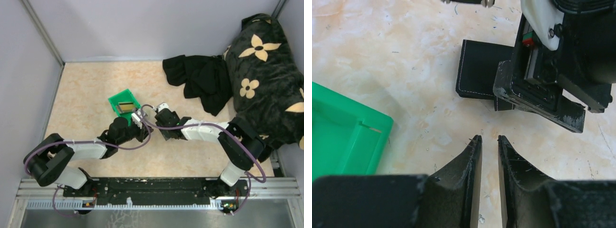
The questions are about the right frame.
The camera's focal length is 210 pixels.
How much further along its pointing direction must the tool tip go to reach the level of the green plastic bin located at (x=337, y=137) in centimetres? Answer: 2.7
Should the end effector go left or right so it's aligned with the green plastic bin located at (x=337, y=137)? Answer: left
